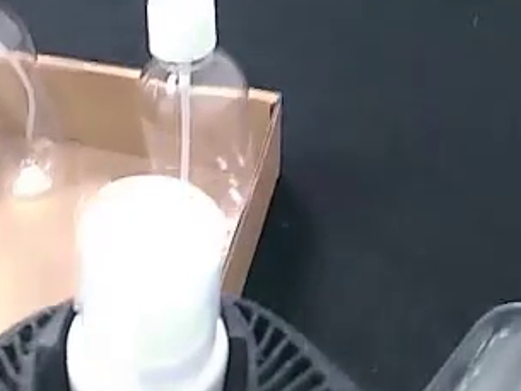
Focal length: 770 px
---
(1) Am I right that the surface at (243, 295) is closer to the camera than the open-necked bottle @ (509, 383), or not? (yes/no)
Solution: no
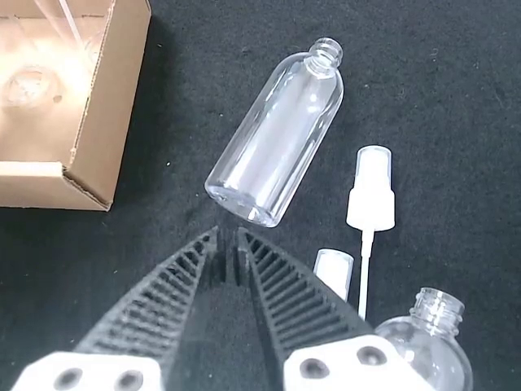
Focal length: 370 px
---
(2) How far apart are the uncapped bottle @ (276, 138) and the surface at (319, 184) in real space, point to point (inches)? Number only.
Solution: 1.5
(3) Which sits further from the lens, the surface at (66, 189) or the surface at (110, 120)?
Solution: surface at (110, 120)
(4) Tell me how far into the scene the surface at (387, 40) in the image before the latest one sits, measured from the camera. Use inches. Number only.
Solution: 14.9
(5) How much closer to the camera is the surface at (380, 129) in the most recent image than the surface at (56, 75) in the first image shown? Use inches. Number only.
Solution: 4.5
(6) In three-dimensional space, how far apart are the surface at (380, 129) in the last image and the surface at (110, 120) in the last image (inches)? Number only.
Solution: 6.2
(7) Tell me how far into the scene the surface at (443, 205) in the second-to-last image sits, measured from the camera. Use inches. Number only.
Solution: 12.8
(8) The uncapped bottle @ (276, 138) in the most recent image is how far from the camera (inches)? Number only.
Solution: 7.4
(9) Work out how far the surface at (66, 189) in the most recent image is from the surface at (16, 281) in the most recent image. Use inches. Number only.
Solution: 2.6
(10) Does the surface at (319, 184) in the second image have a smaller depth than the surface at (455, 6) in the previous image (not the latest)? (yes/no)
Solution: yes
